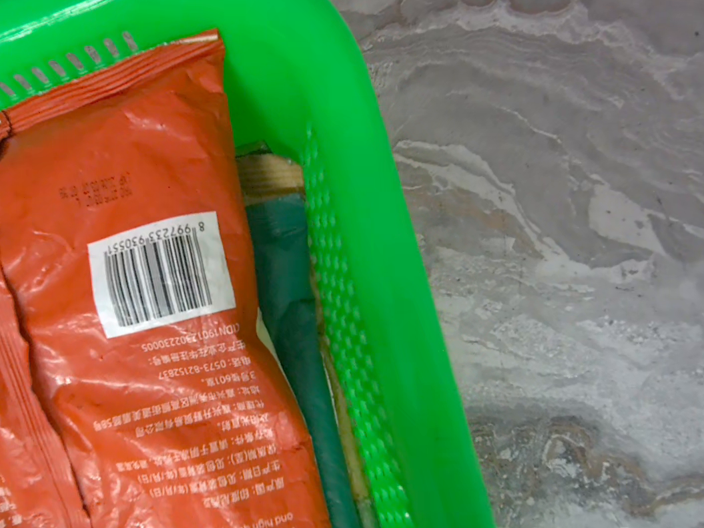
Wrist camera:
farther from camera: the spot at (x=362, y=320) or the dark green bag at (x=292, y=303)?
a) the spot at (x=362, y=320) b) the dark green bag at (x=292, y=303)
Answer:
b
farther from camera: the spot at (x=630, y=281) or the spot at (x=305, y=428)?
a) the spot at (x=630, y=281) b) the spot at (x=305, y=428)
Answer:
a
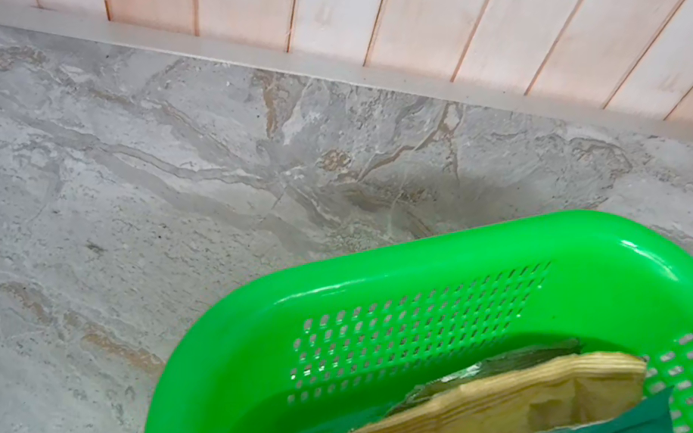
farther from camera: the spot at (x=576, y=393) or the green basket at (x=405, y=256)?
a) the spot at (x=576, y=393) b) the green basket at (x=405, y=256)
Answer:
a
farther from camera: the matte tan-gold bag at (x=483, y=414) or the spot at (x=675, y=179)?
a) the matte tan-gold bag at (x=483, y=414) b) the spot at (x=675, y=179)
Answer:
b
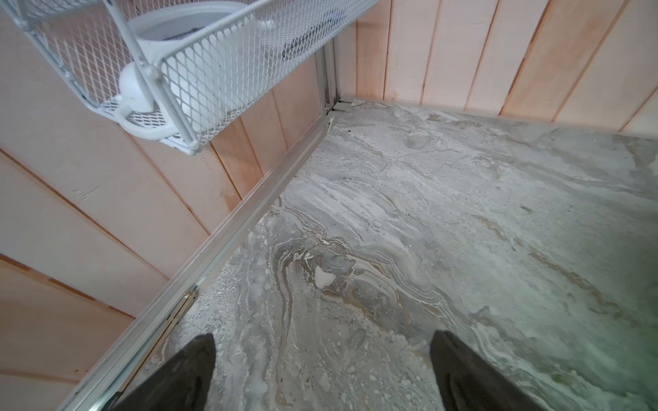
farther from camera: the spot at (x=385, y=44) or the spot at (x=160, y=284)?
a) the spot at (x=160, y=284) b) the spot at (x=385, y=44)
Answer:
b
farther from camera: the spot at (x=590, y=20) or the spot at (x=360, y=394)?
a) the spot at (x=360, y=394) b) the spot at (x=590, y=20)
Answer:
b
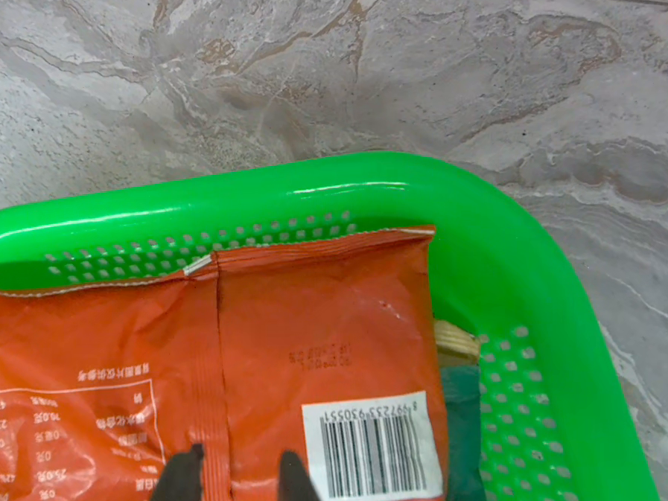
farther from camera: the dark green bag at (x=465, y=447) or the green basket at (x=170, y=209)?
a) the green basket b) the dark green bag
Answer:
b
farther from camera: the orange-red chips bag at (x=170, y=354) or the spot at (x=80, y=48)?
a) the orange-red chips bag at (x=170, y=354) b) the spot at (x=80, y=48)
Answer:
b
